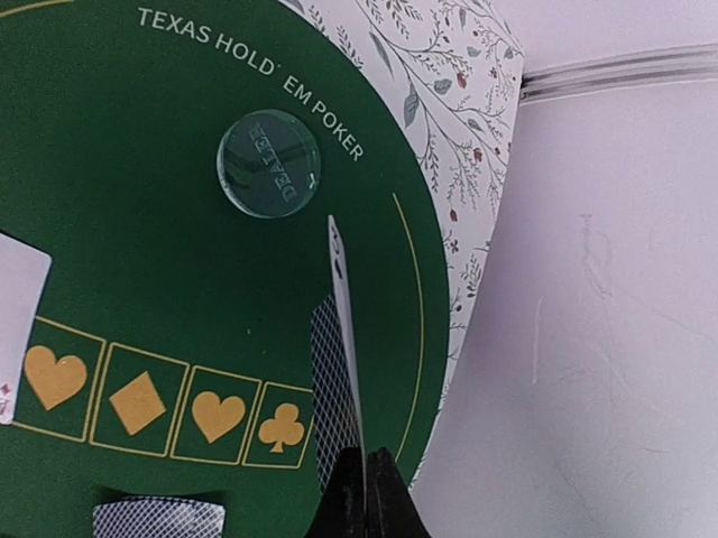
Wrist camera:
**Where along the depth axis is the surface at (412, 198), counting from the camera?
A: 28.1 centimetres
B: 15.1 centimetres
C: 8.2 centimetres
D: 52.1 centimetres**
A

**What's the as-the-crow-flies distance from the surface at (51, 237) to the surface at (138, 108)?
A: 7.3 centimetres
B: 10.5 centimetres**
A

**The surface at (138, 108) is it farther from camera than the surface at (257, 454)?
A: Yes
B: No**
B

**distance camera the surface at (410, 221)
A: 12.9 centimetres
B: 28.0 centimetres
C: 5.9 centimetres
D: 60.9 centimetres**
B

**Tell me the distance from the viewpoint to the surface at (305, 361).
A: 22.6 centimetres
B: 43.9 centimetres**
A

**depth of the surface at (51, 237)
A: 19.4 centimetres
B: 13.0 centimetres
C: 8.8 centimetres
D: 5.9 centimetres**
B

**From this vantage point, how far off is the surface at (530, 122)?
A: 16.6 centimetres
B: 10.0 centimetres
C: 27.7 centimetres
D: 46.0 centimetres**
D

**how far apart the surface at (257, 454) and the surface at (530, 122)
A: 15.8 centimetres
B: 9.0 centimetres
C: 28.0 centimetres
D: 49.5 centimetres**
D

